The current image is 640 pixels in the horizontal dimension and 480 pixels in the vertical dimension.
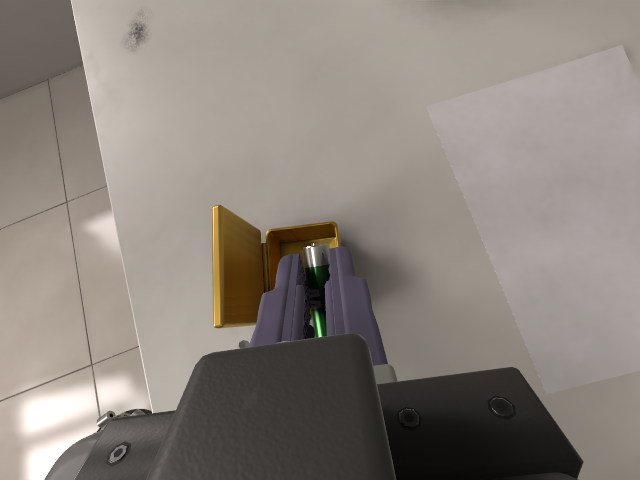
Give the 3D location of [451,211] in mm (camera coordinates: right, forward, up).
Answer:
(93, 217, 20)

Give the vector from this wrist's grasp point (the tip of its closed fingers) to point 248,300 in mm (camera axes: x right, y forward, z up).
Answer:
(-37, 4, -14)

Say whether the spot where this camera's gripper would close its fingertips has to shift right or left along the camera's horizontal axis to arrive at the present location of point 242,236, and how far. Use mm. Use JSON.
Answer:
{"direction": "left", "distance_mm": 41}

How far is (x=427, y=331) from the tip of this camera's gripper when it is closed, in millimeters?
92

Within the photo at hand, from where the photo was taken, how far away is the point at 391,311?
20.5 centimetres

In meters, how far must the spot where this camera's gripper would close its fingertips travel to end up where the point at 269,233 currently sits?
0.054

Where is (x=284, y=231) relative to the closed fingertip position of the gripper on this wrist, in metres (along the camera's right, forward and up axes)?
(-0.022, 0.039, 0.023)

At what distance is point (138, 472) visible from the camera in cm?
6.1

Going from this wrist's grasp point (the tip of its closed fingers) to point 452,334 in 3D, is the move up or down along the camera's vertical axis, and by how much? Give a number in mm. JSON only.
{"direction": "down", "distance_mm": 43}

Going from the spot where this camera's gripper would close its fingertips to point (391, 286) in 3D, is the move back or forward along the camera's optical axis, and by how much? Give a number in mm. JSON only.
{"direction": "forward", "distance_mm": 52}

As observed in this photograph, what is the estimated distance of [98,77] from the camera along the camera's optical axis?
0.284m

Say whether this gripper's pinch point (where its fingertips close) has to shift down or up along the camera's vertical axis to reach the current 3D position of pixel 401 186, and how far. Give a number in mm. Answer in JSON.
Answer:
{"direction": "up", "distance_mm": 56}

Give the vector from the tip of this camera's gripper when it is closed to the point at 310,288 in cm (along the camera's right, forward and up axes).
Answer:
(-0.4, -0.3, -0.7)

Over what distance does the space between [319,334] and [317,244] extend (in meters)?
0.045

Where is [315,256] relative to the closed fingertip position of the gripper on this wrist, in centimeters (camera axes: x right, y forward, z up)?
(-0.2, -0.4, 0.9)

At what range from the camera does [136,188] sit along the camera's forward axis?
0.250m

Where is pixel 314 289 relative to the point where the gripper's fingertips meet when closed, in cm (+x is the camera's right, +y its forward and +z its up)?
(-0.2, -0.5, -0.7)

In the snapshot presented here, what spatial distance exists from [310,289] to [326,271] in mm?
12

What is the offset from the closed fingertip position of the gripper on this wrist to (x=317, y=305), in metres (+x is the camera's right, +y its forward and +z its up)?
(-0.001, -0.005, -0.015)
